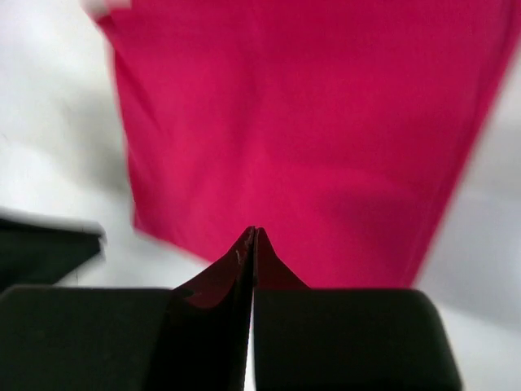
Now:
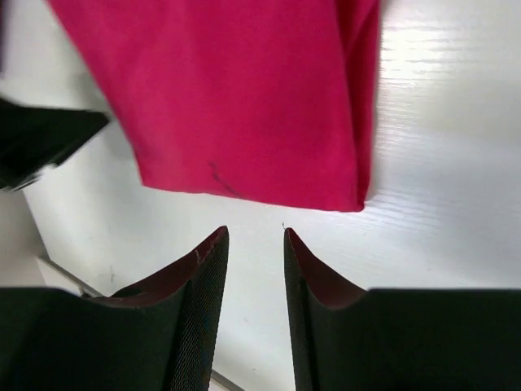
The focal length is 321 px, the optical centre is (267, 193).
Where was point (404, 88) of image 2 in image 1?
out of view
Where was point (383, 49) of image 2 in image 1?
out of view
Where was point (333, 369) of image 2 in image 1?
on the gripper
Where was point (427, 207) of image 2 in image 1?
out of view
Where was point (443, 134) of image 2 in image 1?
out of view
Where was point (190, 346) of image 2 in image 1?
on the gripper
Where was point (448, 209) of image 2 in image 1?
out of view
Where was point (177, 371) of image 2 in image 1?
on the gripper
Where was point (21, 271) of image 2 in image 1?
out of view
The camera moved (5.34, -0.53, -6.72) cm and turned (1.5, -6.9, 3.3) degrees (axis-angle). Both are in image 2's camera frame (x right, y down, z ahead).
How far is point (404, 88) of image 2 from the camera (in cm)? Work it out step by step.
Match in image 1: out of view, so can't triangulate
Depth by eye: about 17.2 cm
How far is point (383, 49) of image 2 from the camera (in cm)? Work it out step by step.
Match in image 1: out of view, so can't triangulate
Depth by eye: about 17.1 cm
